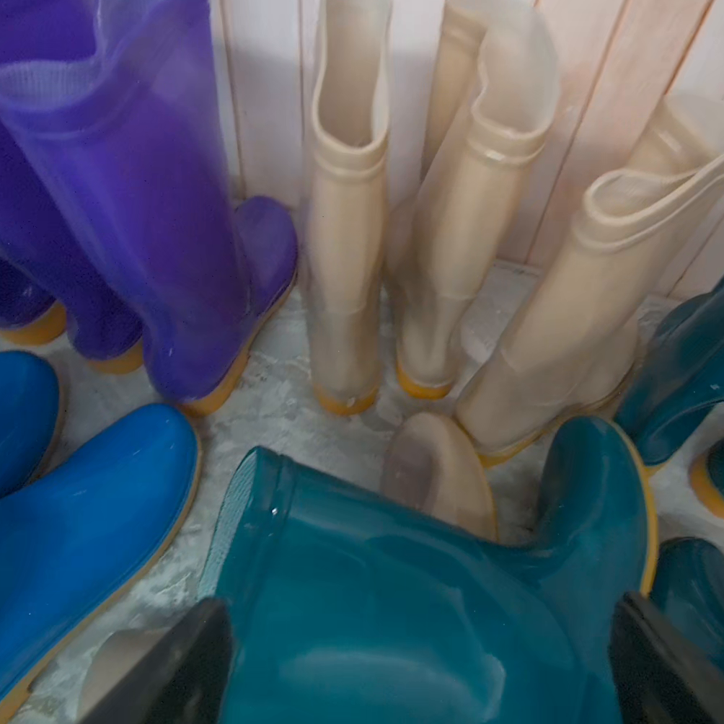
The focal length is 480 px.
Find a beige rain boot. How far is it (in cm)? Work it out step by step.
Location: (555, 370)
Edges: (496, 464), (717, 102)
Apparent size = √((717 − 496)² + (464 − 102)²) = 424 px
Actual size ≈ 28.4 cm
Depth = focal length × actual size / apparent size = 480 × 28.4 / 424 = 32.2 cm
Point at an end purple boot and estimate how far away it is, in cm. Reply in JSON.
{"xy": [112, 121], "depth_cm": 21.8}
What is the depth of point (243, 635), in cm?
20.4
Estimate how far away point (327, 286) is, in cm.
29.3
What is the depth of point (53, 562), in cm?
28.7
